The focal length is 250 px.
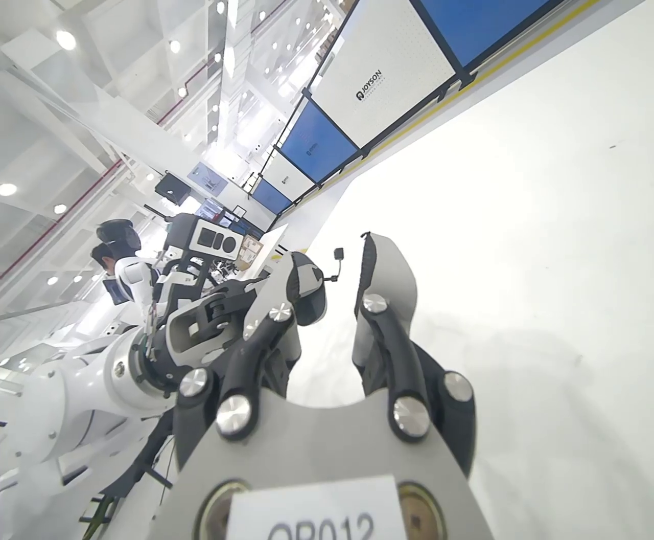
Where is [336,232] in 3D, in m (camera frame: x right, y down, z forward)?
(0.017, -0.064, 0.560)

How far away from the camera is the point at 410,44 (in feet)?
6.227

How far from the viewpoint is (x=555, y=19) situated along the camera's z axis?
140.3 cm

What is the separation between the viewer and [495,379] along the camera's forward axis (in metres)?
0.159

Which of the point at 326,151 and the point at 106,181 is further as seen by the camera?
the point at 106,181

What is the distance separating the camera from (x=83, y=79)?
346.2 centimetres

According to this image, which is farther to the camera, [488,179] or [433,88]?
[433,88]

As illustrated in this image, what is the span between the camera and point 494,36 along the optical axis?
165.5 cm

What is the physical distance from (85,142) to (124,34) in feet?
6.860

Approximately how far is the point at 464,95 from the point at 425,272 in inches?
87.97

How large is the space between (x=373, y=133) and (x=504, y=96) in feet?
8.829

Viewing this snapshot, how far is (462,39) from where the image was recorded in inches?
68.49

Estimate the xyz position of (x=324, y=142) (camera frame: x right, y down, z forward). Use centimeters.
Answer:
(-7.8, -161.4, 317.7)

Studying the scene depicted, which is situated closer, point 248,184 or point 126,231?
point 126,231

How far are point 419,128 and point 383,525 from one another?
257.1 cm

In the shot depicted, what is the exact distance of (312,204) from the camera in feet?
12.383

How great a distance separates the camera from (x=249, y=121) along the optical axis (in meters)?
5.582
